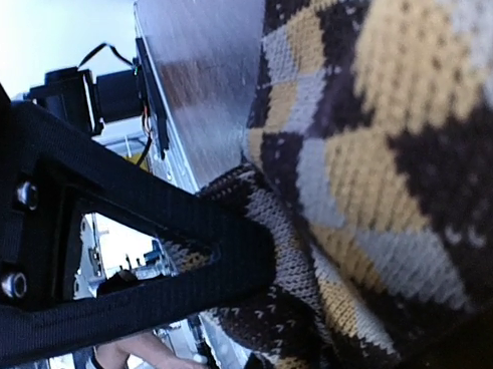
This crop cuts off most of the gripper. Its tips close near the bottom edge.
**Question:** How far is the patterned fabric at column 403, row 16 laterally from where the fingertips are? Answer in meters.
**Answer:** 0.014 right

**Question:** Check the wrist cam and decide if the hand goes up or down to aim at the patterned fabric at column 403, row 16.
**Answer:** up

